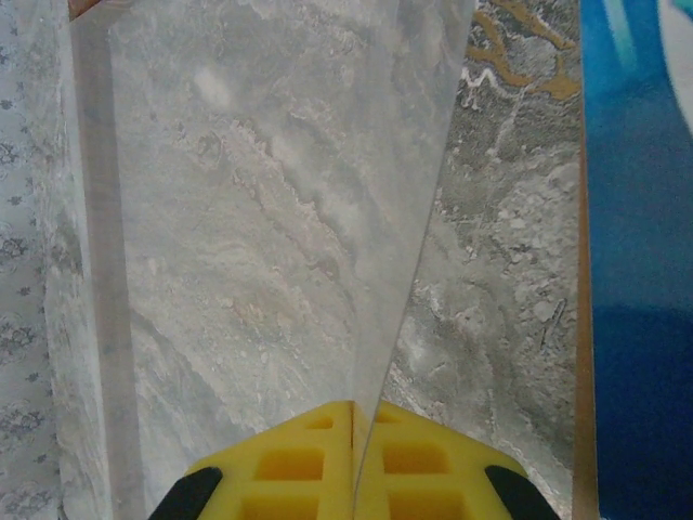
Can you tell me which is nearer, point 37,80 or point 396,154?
point 396,154

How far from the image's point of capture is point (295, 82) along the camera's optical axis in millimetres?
137

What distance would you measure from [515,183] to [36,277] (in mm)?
635

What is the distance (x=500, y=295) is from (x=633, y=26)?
5.4 cm

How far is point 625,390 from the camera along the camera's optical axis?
0.077 meters

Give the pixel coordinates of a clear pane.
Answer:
(282,195)

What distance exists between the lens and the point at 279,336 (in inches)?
6.17

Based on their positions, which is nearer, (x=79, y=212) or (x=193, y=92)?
(x=193, y=92)

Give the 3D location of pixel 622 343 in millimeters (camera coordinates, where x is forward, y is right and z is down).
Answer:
(76, 50, 15)

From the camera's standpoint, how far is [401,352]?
4.56 inches

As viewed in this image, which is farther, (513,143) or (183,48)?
(183,48)

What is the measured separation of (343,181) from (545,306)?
0.066 meters

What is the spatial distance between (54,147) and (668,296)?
18.42 inches

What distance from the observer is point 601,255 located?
7.7cm

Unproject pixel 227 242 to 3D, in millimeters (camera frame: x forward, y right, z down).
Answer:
(177, -50, -8)

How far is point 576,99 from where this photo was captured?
0.260 feet

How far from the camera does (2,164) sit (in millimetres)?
514

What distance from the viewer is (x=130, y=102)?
241 mm
